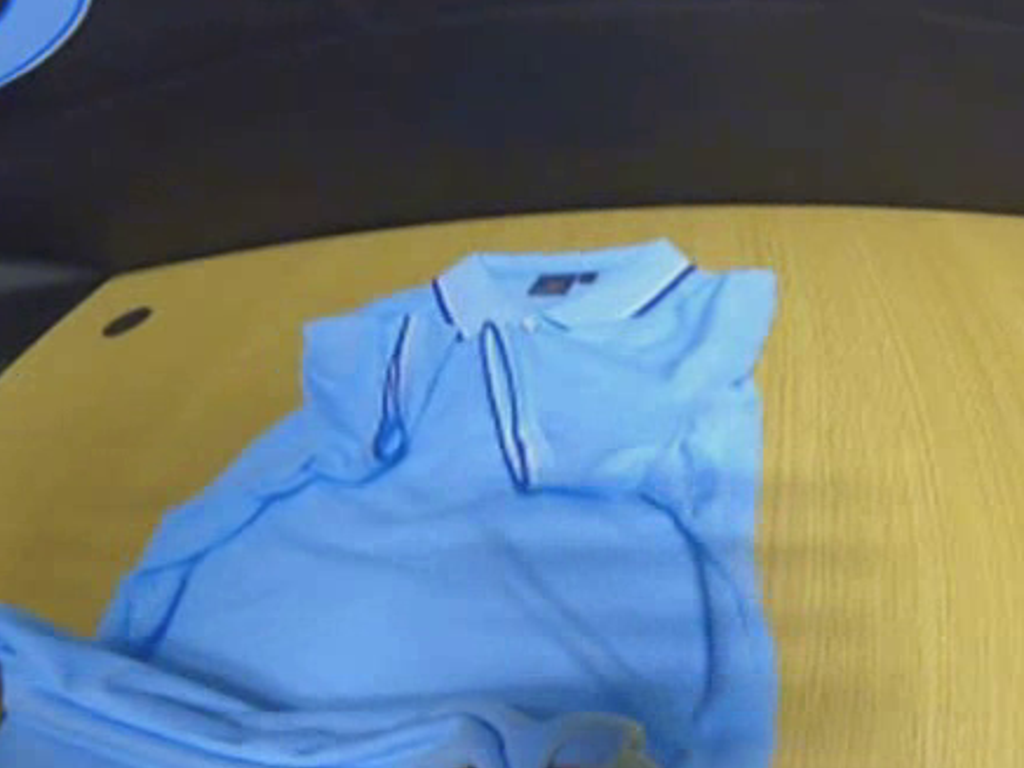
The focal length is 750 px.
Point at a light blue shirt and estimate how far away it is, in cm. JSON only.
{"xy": [447, 588], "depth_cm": 34.4}
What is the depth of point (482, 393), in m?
0.445
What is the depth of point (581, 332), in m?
0.466
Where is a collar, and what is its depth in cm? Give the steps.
Pixel: (571, 287)
Opposite edges: (436, 298), (684, 278)
Apparent size = sqrt((684 - 436)**2 + (298 - 278)**2) = 249 px
True size ~ 17.8 cm
Depth = focal length * true size / apparent size = 750 * 17.8 / 249 = 53.6 cm
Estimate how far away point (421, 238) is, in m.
0.652
